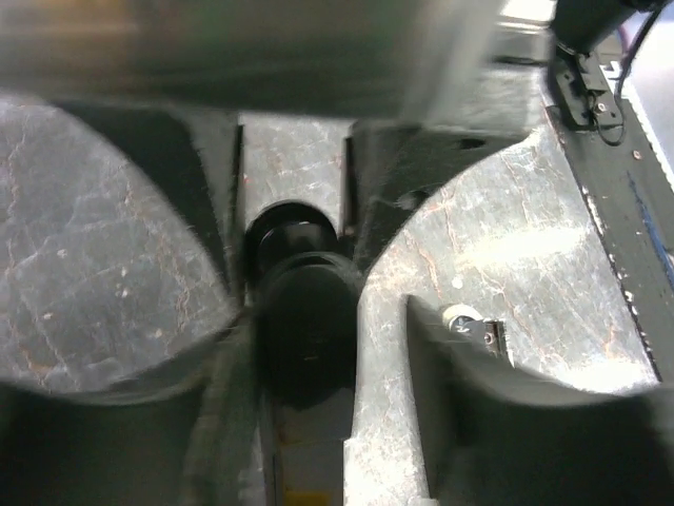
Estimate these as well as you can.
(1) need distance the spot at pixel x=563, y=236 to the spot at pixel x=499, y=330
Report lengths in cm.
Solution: ~13.5 cm
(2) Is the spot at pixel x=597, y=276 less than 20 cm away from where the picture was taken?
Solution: no
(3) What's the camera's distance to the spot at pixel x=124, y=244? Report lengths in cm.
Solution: ~20.8 cm
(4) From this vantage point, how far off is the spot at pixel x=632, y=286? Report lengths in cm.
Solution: ~32.6 cm
